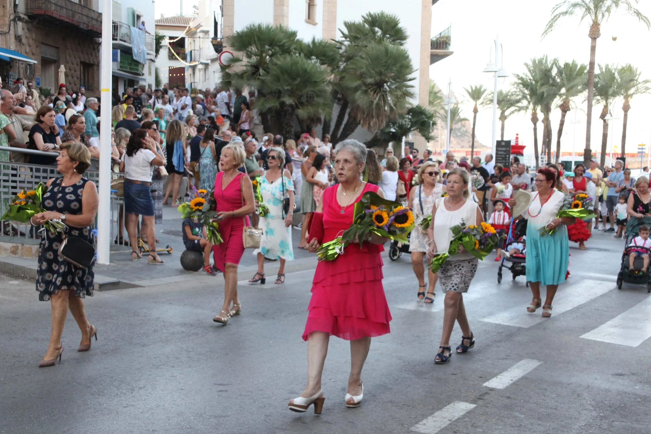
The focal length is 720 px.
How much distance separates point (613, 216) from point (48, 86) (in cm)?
2743

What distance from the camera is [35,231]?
426 inches

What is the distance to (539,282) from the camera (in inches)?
372

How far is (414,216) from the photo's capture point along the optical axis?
1030cm

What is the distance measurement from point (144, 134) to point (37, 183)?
1.79 m

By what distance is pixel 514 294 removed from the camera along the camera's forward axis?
10575 millimetres

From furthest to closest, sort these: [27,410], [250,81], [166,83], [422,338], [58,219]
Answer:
1. [166,83]
2. [250,81]
3. [422,338]
4. [58,219]
5. [27,410]

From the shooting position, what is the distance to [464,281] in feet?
22.0

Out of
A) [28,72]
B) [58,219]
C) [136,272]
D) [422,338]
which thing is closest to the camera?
[58,219]

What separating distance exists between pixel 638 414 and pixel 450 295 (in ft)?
6.22

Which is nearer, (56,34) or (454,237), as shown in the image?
(454,237)

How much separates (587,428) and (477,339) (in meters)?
2.63

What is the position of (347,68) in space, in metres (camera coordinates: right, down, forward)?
(0.96, -6.51, 31.66)

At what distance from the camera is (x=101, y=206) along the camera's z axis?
35.2ft

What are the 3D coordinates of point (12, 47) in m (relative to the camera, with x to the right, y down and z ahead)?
(-13.83, -7.50, 31.71)

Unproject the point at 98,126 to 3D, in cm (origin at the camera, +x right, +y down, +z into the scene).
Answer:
(-496, -198, 1575)

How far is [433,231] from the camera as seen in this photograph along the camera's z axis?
23.6ft

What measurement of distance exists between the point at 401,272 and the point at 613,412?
7099mm

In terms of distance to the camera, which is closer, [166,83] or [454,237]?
[454,237]

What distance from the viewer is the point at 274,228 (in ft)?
34.8

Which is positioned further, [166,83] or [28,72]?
[166,83]

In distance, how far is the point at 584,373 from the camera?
21.0 ft

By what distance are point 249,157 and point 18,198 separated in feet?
29.8
